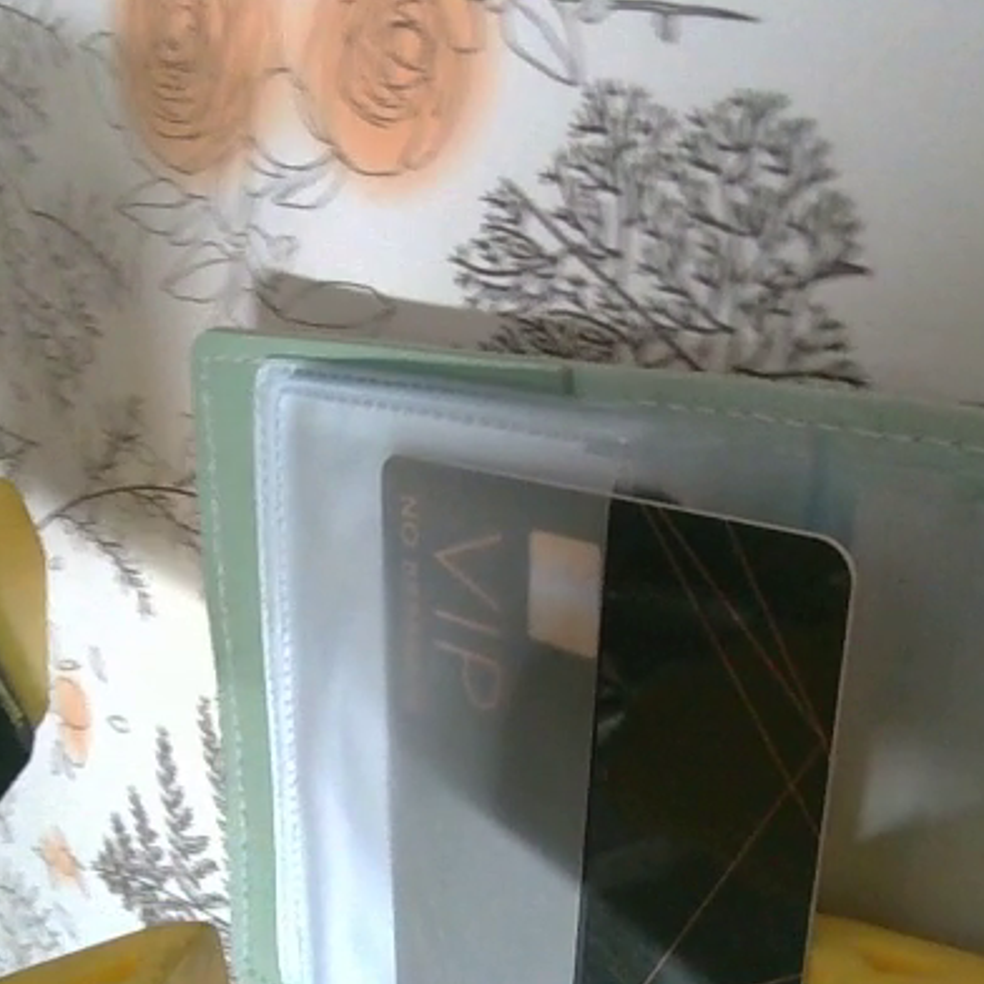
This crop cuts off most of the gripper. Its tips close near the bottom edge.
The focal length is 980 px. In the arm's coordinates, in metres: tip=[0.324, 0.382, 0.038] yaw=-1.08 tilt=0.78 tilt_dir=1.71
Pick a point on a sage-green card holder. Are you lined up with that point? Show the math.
Sage-green card holder: at (232, 741)
Going straight down, the gripper lands at: (578, 911)
Gap right in the picture ~ -0.071 m
Gap up in the picture ~ 0.001 m
Picture right, in the arm's axes = (cos(yaw), sin(yaw)) = (cos(-1.08), sin(-1.08)) = (0.471, -0.882)
Picture up, in the arm's axes = (-sin(yaw), cos(yaw)) = (0.882, 0.471)
Move = gap right * picture right + gap up * picture up = -0.071 * (0.471, -0.882) + 0.001 * (0.882, 0.471) = (-0.033, 0.063) m
Goal = tip + move = (0.324, 0.382) + (-0.033, 0.063) = (0.291, 0.445) m
Length of the move = sqrt((-0.033)**2 + 0.063**2) = 0.071 m
Lined up (within 0.02 m)? 0.071 >= 0.02, so no
